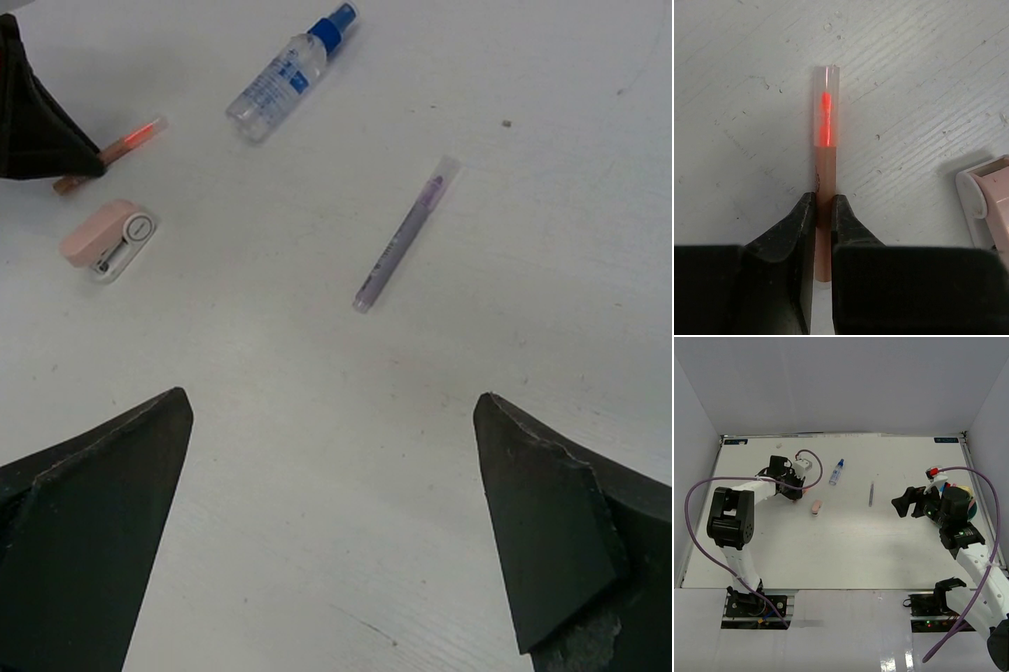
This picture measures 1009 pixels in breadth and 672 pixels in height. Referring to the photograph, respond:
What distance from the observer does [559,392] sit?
30.1 cm

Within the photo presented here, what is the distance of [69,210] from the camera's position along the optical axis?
0.48 meters

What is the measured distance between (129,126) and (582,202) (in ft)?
1.26

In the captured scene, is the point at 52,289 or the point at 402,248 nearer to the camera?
the point at 402,248

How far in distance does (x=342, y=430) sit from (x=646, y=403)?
0.558 ft

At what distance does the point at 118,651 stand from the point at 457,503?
0.22 m

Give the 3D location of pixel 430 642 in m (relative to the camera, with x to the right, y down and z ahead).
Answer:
(0.049, 0.159, 0.280)

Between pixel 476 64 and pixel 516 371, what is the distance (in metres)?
0.23

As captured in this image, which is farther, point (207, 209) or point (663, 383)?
point (207, 209)

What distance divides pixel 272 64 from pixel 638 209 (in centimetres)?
28.4

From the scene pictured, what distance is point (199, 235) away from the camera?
1.389ft

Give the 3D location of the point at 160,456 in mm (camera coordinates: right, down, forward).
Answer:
(-42, 29, 131)

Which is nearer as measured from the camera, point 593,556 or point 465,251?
point 593,556

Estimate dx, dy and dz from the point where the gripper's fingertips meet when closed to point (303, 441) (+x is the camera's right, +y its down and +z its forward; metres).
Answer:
(-0.019, 0.047, 0.191)

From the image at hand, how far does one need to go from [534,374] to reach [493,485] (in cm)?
19.2

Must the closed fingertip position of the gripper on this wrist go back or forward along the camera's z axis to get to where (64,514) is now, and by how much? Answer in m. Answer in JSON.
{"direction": "back", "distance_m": 0.061}

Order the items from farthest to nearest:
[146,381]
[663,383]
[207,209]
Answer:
[207,209] > [146,381] > [663,383]

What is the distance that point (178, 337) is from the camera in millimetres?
397

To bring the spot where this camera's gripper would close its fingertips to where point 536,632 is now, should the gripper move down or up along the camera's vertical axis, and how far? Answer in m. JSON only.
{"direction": "down", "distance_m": 0.037}

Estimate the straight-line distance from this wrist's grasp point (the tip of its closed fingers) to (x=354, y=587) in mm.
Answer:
195

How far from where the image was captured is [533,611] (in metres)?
0.10

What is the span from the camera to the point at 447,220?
0.36 m

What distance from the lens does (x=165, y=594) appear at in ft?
1.10

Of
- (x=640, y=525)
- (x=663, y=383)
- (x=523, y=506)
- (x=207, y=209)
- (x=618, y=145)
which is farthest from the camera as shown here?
(x=207, y=209)

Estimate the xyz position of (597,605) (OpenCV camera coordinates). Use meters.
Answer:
(0.038, 0.039, 0.077)

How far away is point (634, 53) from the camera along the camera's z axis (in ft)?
1.17

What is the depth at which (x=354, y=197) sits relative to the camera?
1.275 feet
